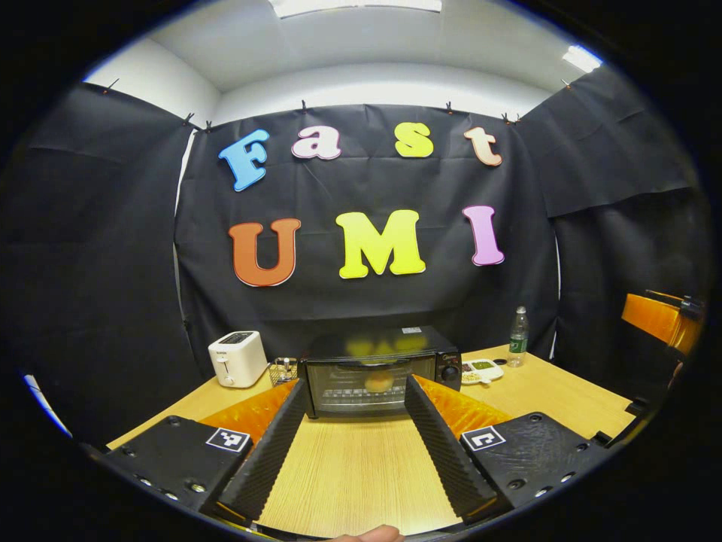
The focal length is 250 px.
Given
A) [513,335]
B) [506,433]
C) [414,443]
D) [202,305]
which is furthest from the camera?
[202,305]

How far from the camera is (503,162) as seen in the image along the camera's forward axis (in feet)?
2.877

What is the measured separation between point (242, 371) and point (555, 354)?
1.332m

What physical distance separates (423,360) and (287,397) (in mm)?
358

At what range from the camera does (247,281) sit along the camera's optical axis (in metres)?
0.858

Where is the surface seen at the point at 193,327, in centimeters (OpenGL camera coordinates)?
(-69.7, -26.0, -79.9)

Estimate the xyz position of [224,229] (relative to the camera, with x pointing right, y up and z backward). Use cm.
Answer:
(-55.5, 19.3, -85.5)

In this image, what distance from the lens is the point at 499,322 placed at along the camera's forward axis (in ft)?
2.898

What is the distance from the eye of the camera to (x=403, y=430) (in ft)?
1.264

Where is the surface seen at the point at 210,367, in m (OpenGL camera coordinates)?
(-0.648, -0.467, -0.805)

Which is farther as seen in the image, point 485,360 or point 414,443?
point 485,360

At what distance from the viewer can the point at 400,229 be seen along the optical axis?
908mm

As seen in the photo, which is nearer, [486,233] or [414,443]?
[414,443]

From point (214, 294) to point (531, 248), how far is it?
1.343 meters

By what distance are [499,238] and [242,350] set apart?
1.054m

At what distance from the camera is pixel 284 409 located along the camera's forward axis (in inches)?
3.87

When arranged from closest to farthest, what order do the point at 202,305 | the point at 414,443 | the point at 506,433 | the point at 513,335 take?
the point at 506,433 → the point at 414,443 → the point at 513,335 → the point at 202,305

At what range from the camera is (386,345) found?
484mm

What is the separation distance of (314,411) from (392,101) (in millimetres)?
1469

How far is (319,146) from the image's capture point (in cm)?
91.3

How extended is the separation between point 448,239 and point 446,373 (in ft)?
2.113

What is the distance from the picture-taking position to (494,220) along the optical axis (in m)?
0.886

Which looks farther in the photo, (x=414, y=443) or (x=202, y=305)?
(x=202, y=305)
